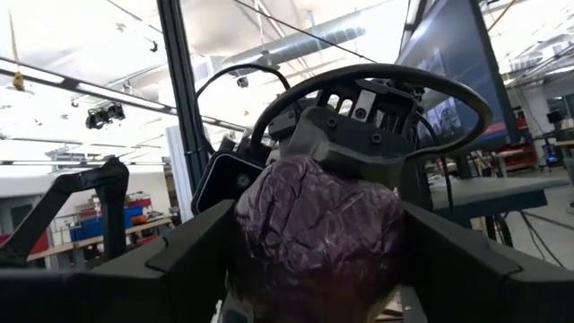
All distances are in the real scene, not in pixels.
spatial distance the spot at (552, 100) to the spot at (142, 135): 6.5 m
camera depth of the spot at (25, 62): 3.0 m
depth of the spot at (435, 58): 0.9 m
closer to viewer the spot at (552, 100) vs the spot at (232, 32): The spot at (232, 32)
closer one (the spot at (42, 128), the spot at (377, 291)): The spot at (377, 291)
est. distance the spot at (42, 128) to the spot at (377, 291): 5.8 m
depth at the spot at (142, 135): 4.9 m
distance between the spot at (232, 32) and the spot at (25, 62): 2.2 m
